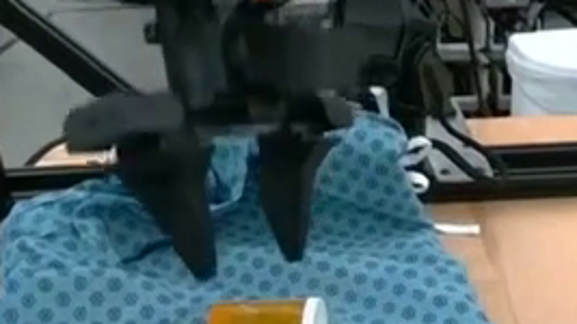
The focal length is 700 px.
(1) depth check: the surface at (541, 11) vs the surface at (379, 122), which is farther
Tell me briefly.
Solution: The more distant is the surface at (541, 11).
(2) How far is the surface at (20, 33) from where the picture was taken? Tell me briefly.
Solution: Maybe 553 millimeters.
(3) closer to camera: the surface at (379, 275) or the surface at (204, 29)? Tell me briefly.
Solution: Should be the surface at (204, 29).
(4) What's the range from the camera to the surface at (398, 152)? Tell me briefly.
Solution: Maybe 529 millimeters.
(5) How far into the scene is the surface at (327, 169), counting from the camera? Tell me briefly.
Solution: It's 534 millimeters away.
